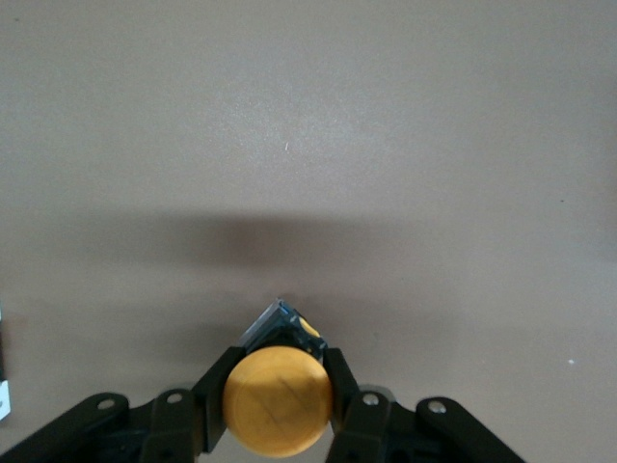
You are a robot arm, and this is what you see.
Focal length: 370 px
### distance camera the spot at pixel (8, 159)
0.203 m

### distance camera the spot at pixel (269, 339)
0.170 m

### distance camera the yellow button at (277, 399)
0.131 m

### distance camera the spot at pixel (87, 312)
0.217 m

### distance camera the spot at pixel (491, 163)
0.223 m

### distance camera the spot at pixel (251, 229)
0.218 m

